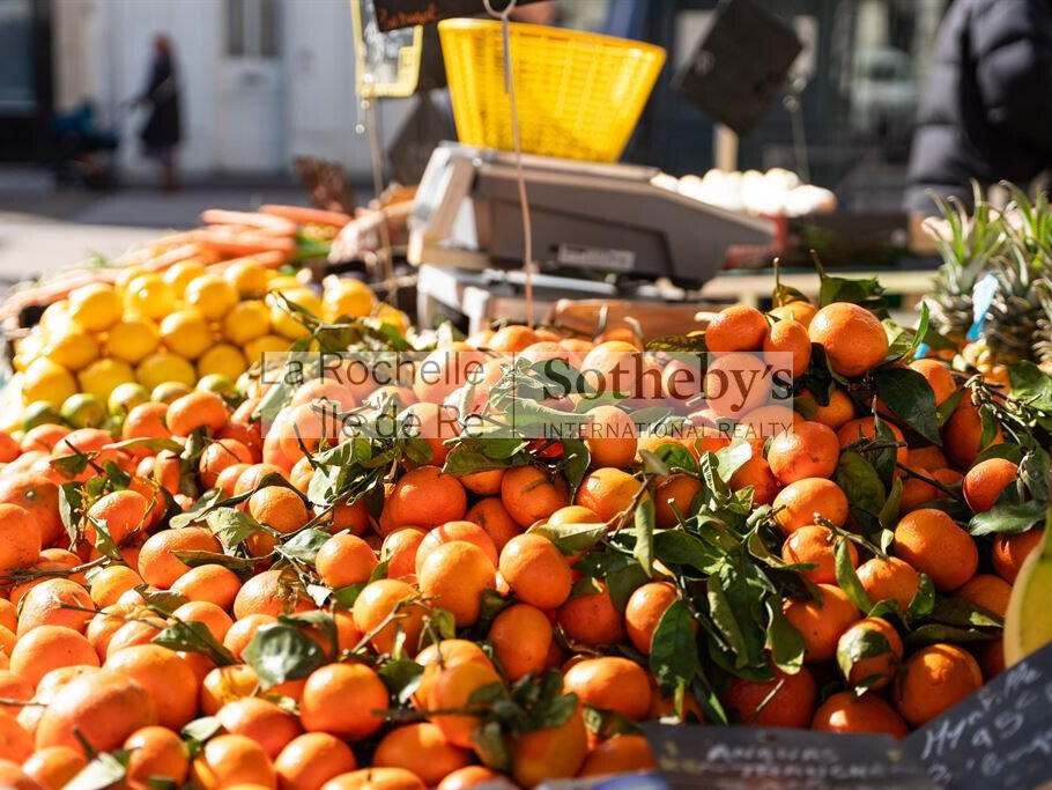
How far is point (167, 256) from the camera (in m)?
3.941
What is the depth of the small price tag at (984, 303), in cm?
217.4
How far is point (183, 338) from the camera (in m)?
2.727
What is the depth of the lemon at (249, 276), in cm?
296.3
